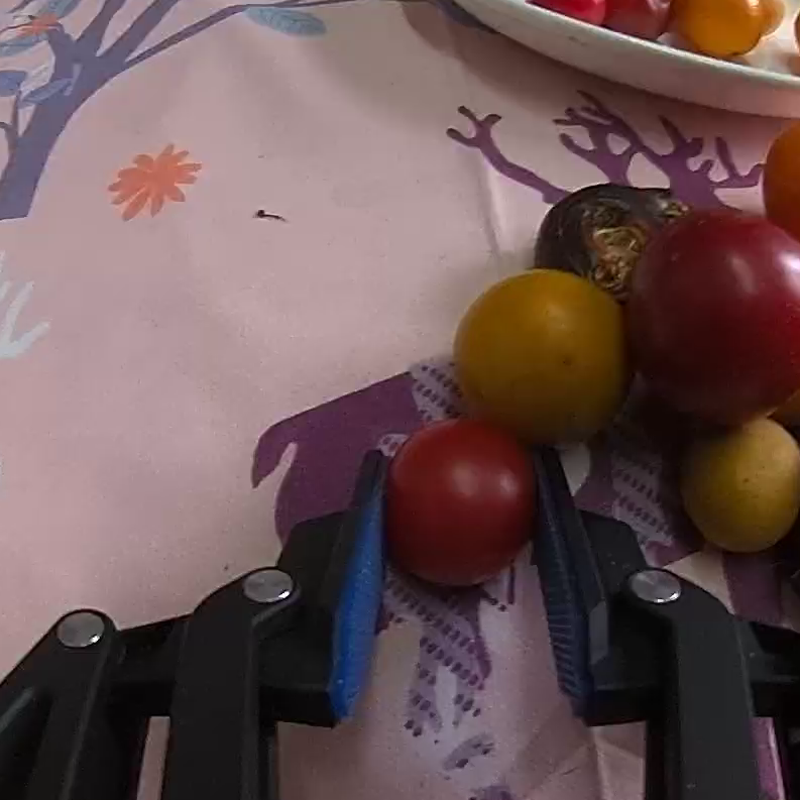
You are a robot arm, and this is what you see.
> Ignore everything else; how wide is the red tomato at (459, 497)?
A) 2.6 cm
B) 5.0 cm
A)
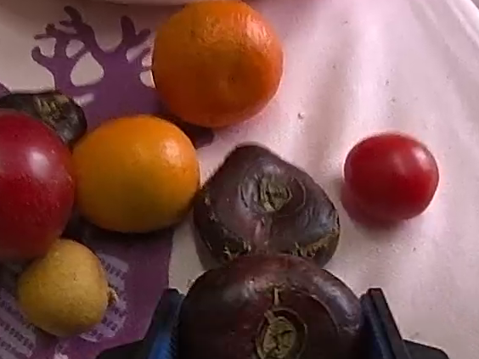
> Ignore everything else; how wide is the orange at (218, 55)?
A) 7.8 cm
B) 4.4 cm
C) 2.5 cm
B)
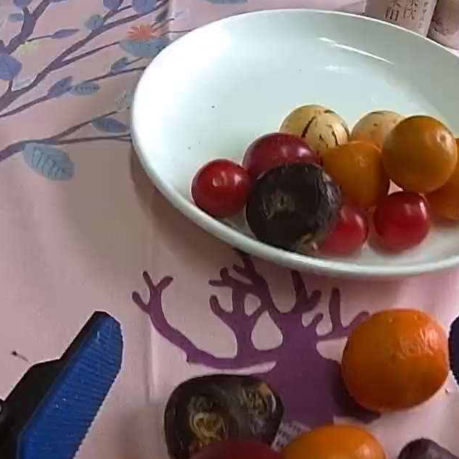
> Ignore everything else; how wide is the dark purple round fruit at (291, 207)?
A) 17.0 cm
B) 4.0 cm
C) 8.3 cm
B)
